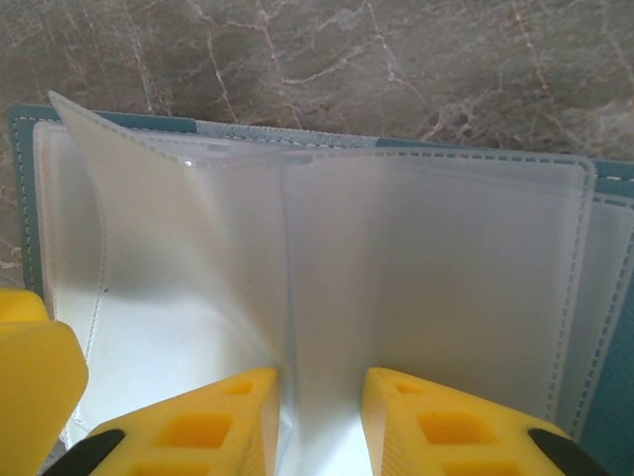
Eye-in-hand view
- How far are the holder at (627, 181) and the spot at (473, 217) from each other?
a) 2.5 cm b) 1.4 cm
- a
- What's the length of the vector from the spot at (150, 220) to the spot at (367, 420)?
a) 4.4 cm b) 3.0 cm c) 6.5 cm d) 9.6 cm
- c
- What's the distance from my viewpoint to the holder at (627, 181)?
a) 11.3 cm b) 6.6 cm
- b
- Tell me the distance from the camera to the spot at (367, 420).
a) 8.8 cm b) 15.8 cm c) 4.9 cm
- a
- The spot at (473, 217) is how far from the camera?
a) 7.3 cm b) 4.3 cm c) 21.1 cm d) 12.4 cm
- a
